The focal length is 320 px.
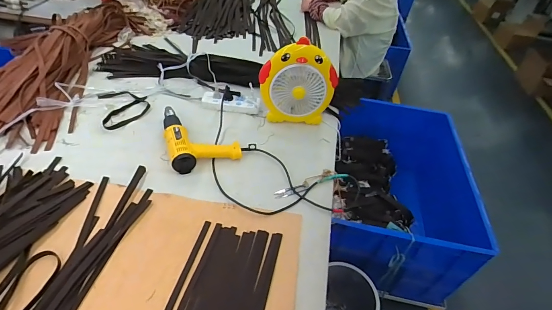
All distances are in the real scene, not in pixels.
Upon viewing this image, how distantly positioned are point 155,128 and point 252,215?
1.477 feet

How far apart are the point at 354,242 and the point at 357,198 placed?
0.318 m

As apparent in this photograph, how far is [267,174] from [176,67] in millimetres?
610

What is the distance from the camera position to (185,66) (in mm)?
1224

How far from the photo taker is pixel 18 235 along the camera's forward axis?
696 mm

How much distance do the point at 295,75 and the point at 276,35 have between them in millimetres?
685

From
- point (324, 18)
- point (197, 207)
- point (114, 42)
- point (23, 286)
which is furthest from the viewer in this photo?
point (324, 18)

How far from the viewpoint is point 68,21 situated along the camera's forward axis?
132.2 centimetres

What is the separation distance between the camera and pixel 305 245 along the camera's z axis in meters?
0.767

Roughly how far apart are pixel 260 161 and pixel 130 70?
2.228 feet

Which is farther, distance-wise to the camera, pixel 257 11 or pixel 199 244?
pixel 257 11

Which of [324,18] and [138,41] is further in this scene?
[324,18]

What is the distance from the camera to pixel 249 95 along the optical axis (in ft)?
3.708

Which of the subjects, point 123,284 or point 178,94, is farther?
point 178,94

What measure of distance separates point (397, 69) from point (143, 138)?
6.385 feet

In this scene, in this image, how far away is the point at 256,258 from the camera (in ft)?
2.420

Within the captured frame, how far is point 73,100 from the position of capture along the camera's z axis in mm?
1060

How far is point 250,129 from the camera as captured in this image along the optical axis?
106.7cm

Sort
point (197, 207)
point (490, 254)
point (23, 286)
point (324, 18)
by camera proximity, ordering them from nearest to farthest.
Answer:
point (23, 286)
point (197, 207)
point (490, 254)
point (324, 18)

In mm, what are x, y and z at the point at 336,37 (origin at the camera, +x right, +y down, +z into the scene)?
(309, -606, 1638)

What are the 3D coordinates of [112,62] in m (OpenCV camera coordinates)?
(-0.647, -0.368, 1.260)

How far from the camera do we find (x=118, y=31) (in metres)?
1.425

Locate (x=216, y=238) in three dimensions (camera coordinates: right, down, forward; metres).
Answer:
(-0.143, 0.201, 0.765)
